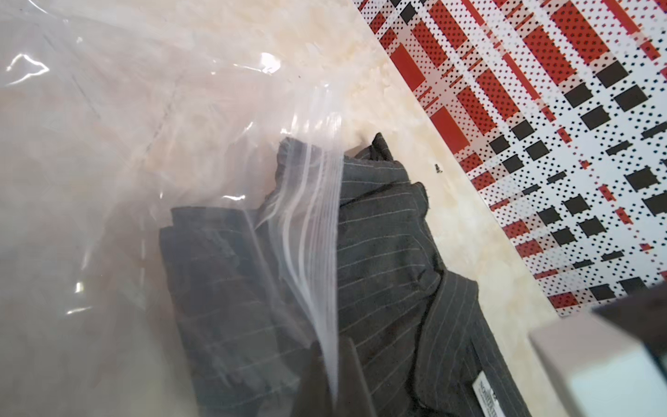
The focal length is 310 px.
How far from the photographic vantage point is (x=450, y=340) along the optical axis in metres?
0.235

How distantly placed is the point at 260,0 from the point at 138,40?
143mm

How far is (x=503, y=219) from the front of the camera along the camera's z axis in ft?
1.545

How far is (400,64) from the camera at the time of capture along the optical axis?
0.485 meters

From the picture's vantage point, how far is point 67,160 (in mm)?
164

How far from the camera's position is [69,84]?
0.177m

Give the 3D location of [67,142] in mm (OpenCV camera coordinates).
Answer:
(-147, -34, 167)

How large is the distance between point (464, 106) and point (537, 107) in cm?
9.0

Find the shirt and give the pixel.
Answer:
[400, 270]

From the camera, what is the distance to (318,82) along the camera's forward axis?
0.305 meters

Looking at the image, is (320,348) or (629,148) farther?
(629,148)

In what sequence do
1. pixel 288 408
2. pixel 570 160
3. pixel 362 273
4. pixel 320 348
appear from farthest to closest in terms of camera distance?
pixel 570 160 → pixel 362 273 → pixel 288 408 → pixel 320 348

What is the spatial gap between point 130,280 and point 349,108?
9.33 inches

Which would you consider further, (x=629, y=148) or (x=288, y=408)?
(x=629, y=148)

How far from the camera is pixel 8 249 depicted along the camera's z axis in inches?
5.52

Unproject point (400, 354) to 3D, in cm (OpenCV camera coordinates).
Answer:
(4.4, 8.9, 21.5)

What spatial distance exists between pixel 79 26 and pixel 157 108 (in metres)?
0.070

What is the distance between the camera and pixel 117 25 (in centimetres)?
20.7
